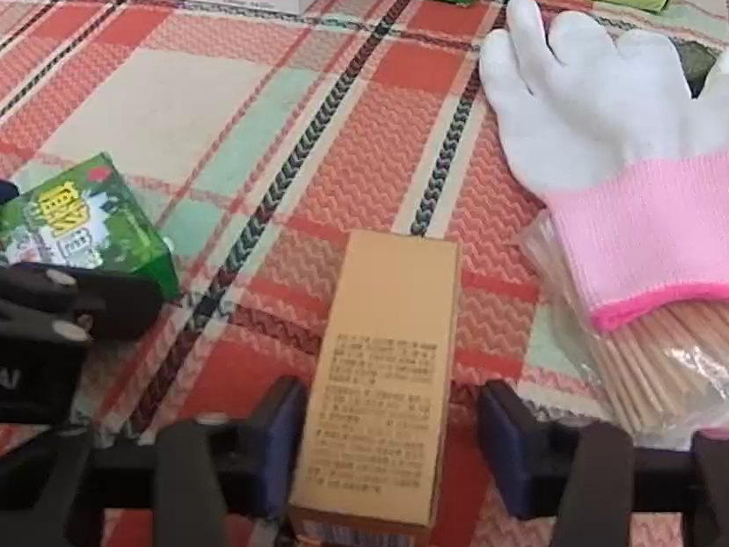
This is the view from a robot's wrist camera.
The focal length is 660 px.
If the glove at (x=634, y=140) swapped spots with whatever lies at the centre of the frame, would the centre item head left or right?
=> right
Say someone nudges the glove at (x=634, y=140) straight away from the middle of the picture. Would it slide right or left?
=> right
